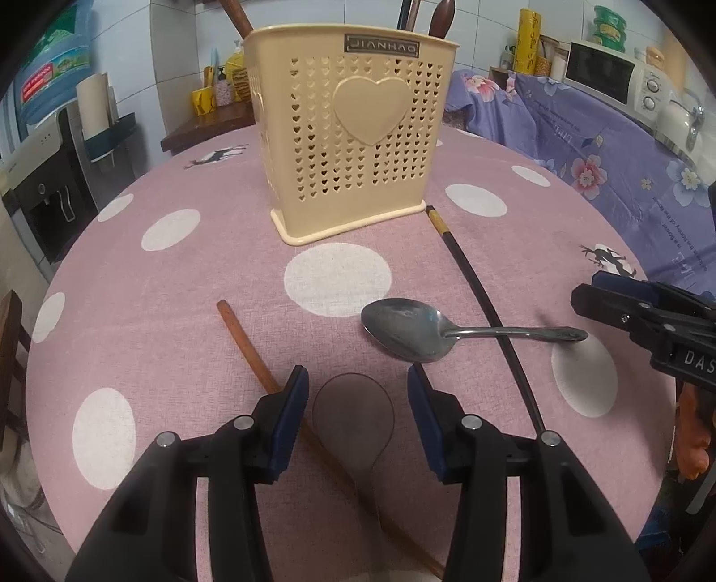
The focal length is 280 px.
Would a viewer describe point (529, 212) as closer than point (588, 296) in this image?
No

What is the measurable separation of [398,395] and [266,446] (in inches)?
3.04

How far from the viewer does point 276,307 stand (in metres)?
0.163

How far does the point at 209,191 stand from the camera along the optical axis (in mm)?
266

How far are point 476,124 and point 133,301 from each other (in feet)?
2.845

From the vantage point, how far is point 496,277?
0.186 m

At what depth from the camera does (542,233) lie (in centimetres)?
23.0

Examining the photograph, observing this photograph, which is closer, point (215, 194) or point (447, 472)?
point (447, 472)

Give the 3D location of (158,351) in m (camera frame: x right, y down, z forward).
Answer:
(-0.127, 0.032, 0.138)

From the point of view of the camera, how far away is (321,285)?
0.575 ft

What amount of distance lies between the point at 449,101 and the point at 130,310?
851 mm

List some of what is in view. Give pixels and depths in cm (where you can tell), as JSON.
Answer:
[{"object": "cream perforated utensil holder", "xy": [353, 151], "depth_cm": 16.4}, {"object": "black chopstick", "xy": [474, 281], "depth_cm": 17.8}, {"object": "brown chopstick", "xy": [244, 342], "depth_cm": 14.2}, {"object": "clear plastic spoon", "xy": [353, 416]}, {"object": "metal spoon", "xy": [412, 329], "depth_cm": 14.1}, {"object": "pink dotted table", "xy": [178, 295], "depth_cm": 16.8}]

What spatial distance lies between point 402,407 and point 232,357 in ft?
0.311

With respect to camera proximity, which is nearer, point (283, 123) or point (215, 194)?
point (283, 123)

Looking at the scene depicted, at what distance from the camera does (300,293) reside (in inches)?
6.74

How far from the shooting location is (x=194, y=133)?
54.5cm

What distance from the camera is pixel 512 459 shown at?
6.1 cm

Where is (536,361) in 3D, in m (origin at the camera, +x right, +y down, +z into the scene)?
(0.111, 0.038, 0.141)
